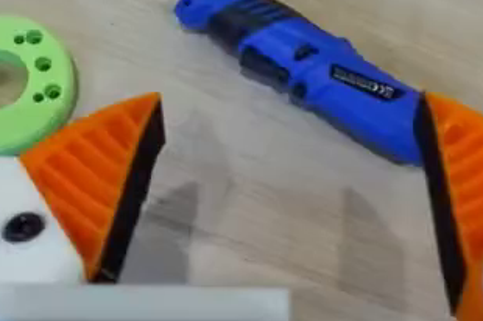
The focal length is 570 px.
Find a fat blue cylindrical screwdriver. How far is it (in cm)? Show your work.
Location: (301, 66)
Opposite edges: (289, 99), (329, 34)
Span in the image = √((329 − 289)² + (99 − 34)²) = 76 px
Physical span ≈ 5.1 cm
Depth = focal length × physical span / span in the image = 570 × 5.1 / 76 = 38.2 cm
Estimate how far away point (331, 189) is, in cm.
38.4
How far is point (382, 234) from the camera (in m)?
0.38
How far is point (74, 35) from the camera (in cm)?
38.5
